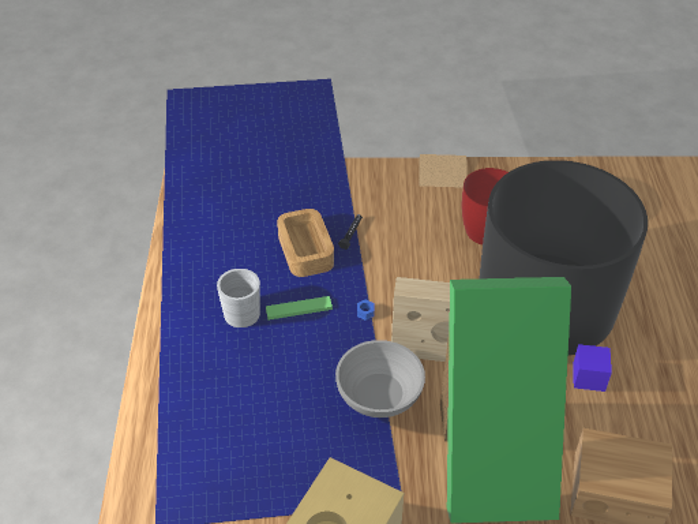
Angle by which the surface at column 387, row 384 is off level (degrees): 1 deg
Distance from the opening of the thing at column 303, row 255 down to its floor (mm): 18 mm
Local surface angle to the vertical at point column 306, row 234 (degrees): 90 deg
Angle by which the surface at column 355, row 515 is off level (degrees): 0 deg
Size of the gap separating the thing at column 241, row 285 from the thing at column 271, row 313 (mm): 7 mm
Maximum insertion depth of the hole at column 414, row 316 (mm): 10 mm
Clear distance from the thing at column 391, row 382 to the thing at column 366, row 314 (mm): 59 mm
